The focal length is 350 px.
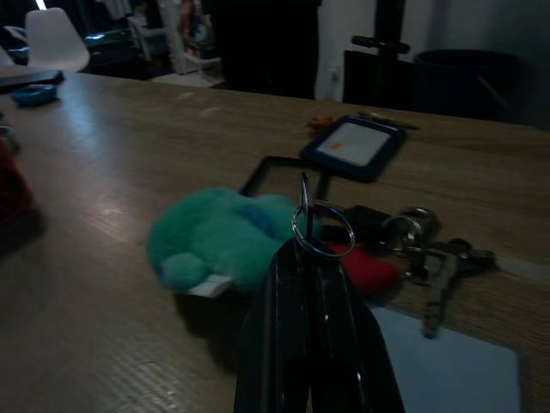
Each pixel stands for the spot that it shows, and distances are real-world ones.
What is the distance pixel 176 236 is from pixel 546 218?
0.245m

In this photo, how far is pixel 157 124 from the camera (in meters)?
0.445

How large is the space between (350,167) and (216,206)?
0.152 meters

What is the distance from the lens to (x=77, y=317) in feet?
0.666

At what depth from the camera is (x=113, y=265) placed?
0.236m

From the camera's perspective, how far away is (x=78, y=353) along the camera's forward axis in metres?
0.183

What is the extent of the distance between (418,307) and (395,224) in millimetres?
61

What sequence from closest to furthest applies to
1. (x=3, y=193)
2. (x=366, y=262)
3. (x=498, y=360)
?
1. (x=498, y=360)
2. (x=366, y=262)
3. (x=3, y=193)

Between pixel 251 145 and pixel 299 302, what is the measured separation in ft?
1.002

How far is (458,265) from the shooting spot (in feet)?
0.652

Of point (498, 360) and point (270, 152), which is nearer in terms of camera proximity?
point (498, 360)

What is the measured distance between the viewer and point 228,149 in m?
0.364

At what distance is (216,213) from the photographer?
0.178 meters

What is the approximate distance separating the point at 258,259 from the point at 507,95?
39.39 inches

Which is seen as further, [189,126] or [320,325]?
[189,126]

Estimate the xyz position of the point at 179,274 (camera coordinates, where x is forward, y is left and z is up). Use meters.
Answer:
(0.161, 0.046, -0.032)

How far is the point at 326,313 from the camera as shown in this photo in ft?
0.240

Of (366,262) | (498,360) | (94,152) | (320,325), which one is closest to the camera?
(320,325)

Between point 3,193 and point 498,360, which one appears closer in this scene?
point 498,360

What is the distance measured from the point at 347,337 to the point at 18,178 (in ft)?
1.061

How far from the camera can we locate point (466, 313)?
0.179m

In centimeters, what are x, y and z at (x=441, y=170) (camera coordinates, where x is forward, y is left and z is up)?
(29.3, -14.2, 3.1)

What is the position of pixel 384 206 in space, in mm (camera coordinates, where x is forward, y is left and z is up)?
(259, -82, 0)
